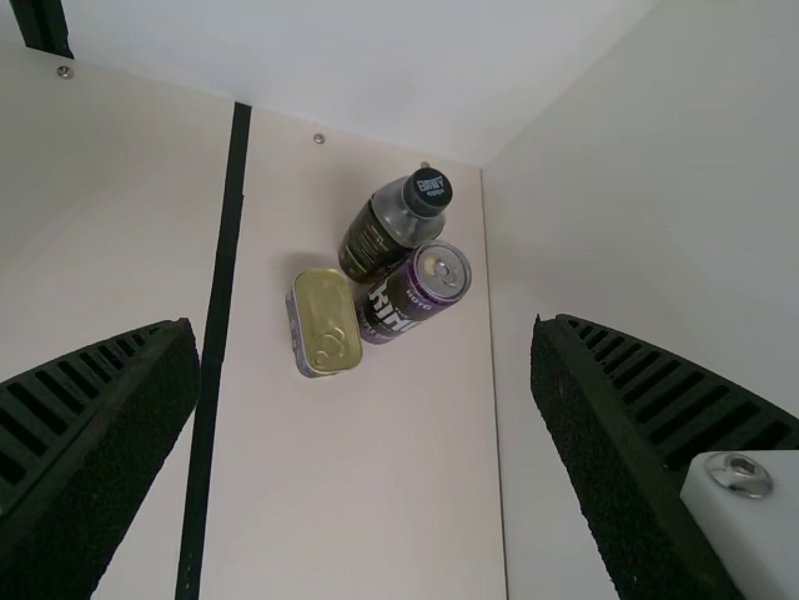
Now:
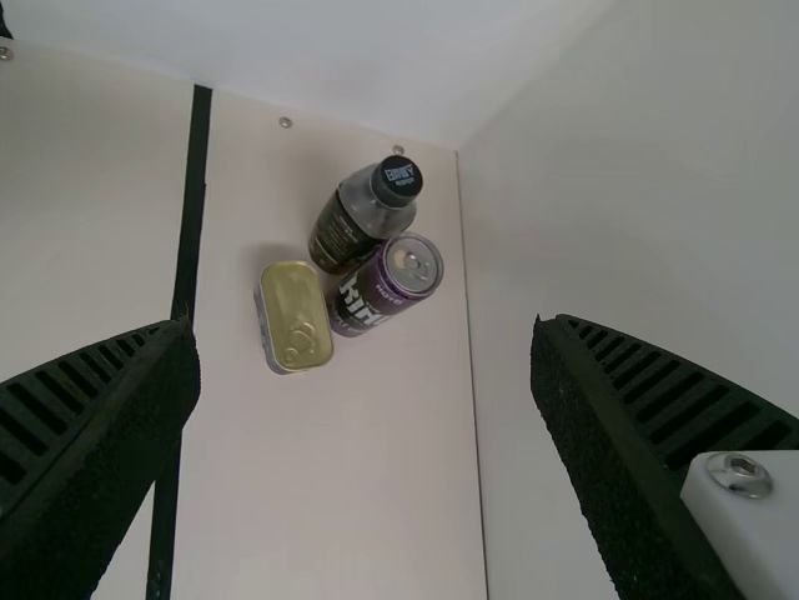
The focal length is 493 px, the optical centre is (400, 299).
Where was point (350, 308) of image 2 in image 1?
[379, 314]
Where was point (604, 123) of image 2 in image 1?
[628, 138]
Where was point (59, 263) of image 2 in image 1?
[106, 265]
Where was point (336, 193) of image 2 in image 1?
[369, 203]
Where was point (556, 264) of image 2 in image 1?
[580, 275]
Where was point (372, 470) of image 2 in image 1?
[396, 475]
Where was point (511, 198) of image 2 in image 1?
[535, 212]
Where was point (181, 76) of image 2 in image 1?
[223, 94]
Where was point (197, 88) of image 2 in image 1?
[238, 105]
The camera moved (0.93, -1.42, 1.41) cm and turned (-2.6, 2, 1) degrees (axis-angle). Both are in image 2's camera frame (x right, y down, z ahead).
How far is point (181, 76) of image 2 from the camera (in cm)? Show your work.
In image 1: (223, 94)
Lens distortion: small
With the camera's turn undone = (223, 94) rotated by (2.6, -2, -1) degrees = (196, 68)
Parallax in x = 196 - 181 = 15 px
Pixels from centre = 196 - 400 = -204 px
Depth = (focal length * move right - pixels from centre * move ahead) / parallax = (493 * 0.93 - (-204) * 1.41) / 15 = (458.49 - (-287.64)) / 15 = 746.13 / 15 = 49.7 cm
